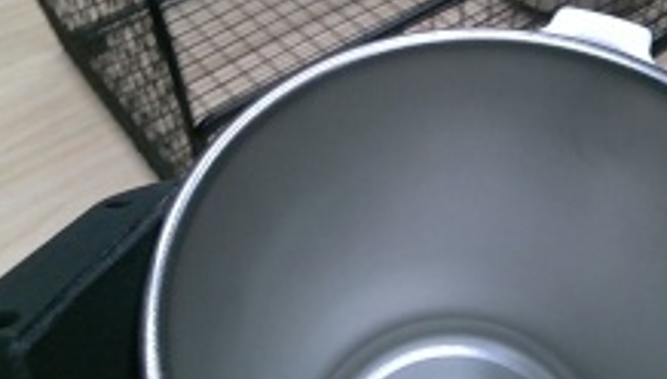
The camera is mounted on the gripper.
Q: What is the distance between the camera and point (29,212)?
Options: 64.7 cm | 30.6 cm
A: 30.6 cm
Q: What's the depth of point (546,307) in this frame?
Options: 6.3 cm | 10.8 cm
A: 10.8 cm
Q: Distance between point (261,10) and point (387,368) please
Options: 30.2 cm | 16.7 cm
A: 30.2 cm
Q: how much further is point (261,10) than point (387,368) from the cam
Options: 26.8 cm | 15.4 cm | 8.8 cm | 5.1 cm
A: 26.8 cm
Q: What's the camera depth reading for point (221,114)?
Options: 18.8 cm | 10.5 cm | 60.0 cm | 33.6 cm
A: 18.8 cm
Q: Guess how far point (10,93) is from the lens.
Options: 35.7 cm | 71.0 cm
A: 35.7 cm
